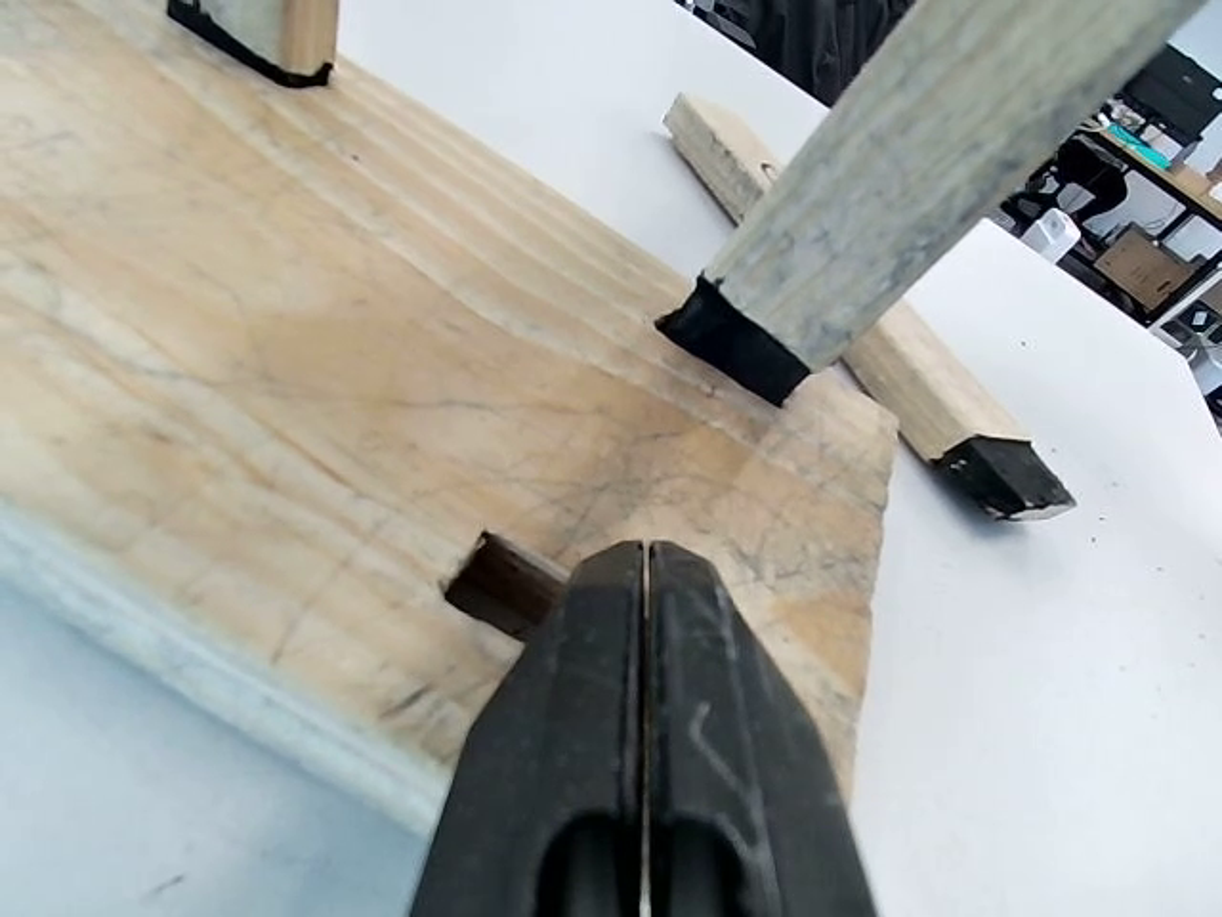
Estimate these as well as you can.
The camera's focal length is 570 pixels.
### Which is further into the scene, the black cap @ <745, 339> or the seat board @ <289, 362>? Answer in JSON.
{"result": "black cap"}

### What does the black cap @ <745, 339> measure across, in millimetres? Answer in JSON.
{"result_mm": 15}

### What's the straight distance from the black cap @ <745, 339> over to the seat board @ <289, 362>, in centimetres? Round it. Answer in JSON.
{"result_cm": 10}

